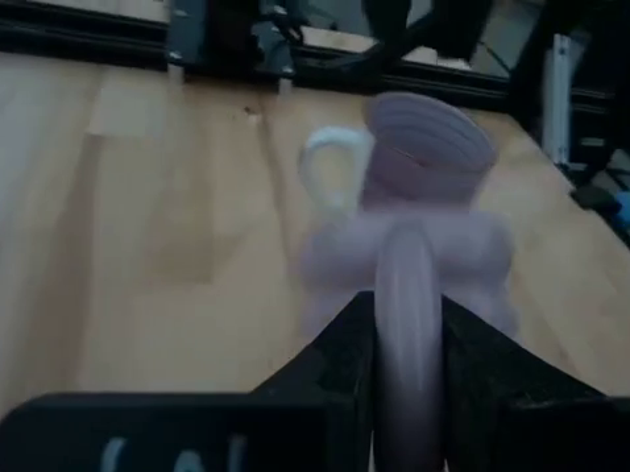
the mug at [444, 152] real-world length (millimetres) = 121
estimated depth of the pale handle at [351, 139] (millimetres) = 259
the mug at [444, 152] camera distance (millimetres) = 275
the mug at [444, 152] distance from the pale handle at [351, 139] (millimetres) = 62
